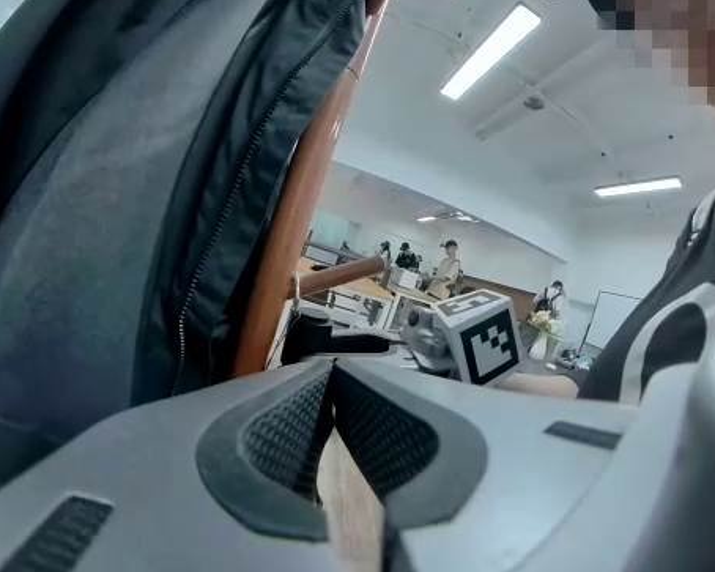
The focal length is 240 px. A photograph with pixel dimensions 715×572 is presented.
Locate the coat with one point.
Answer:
(134, 189)

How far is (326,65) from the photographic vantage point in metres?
0.127

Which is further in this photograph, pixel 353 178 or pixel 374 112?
pixel 353 178

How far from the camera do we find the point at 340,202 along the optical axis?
3.988 m

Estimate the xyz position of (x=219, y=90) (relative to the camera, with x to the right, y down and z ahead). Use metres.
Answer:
(-0.092, -0.132, 0.111)

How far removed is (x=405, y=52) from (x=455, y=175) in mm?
1826

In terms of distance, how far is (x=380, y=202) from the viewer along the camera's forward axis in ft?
13.377

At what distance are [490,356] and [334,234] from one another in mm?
4092

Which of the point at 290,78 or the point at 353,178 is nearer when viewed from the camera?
the point at 290,78

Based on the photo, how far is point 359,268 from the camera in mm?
212

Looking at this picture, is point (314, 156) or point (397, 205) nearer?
point (314, 156)

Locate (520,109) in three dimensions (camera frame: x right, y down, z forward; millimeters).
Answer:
(2123, -2075, 2200)

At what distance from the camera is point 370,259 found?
21.5 cm

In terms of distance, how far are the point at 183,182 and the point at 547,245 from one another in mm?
5127

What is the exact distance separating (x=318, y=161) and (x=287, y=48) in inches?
3.61

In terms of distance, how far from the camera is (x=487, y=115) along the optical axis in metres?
2.687

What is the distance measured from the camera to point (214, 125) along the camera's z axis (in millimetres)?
119

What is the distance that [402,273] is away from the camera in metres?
3.719
